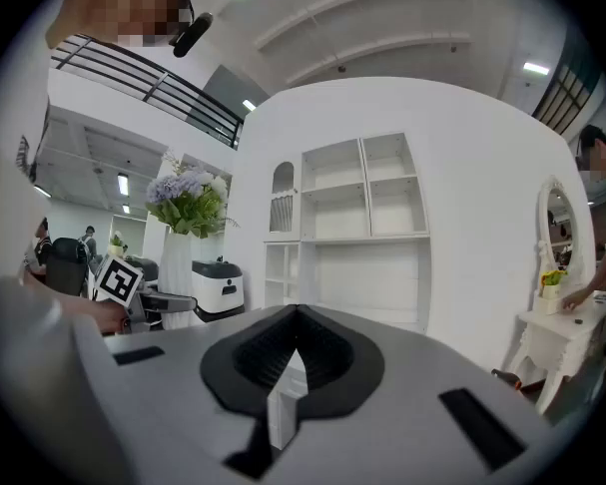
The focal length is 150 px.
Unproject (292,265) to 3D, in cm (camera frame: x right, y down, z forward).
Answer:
(-9.0, 19.4, 123.7)

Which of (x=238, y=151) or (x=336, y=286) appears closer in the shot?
(x=336, y=286)

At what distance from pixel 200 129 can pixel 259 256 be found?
191.6 cm

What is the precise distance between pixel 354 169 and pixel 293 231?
654 mm

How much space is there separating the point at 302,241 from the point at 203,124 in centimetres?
246.4

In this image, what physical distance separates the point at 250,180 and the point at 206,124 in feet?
4.41

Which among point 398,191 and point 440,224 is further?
point 398,191

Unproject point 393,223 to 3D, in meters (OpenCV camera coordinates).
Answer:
(0.583, -0.121, 0.882)

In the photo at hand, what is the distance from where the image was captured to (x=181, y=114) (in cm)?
136.9

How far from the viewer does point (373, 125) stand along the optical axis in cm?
92.1

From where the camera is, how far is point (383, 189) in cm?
81.2

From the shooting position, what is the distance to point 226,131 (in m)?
1.99

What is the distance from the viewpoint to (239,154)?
1936mm

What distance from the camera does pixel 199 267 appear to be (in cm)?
111.0

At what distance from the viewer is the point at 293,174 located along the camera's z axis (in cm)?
96.0

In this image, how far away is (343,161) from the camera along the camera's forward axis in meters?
1.02

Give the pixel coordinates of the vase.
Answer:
[178,273]

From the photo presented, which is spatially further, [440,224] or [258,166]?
[258,166]
